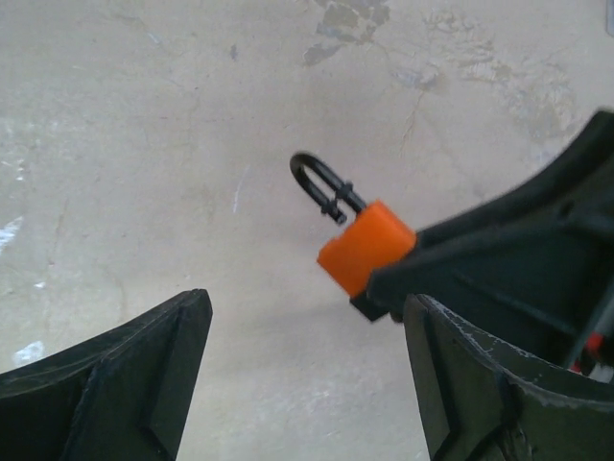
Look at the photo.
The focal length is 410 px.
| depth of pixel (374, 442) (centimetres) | 30 |
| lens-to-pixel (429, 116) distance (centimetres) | 34 |
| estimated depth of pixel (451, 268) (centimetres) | 16 |
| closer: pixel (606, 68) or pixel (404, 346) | pixel (404, 346) |
